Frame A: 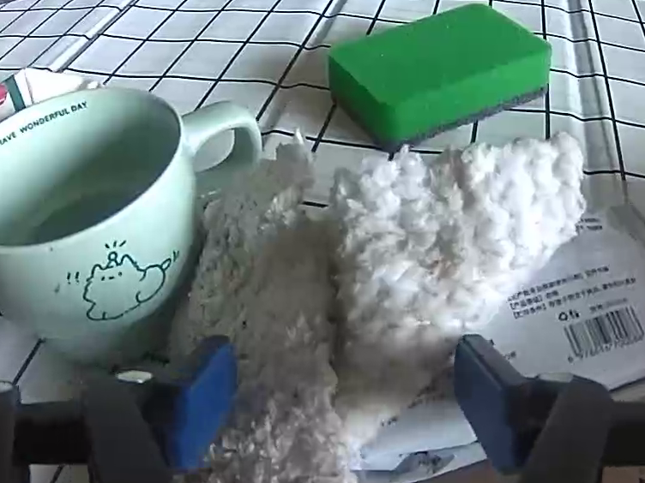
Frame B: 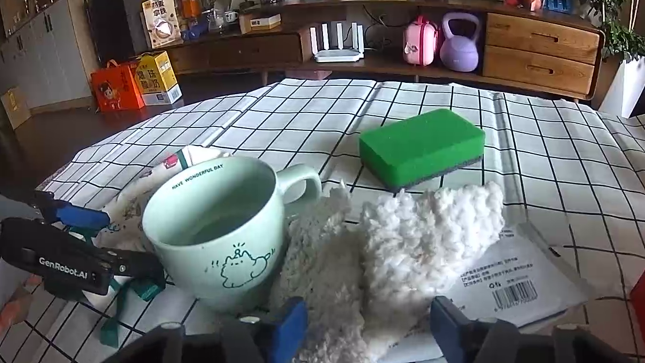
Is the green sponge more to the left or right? right
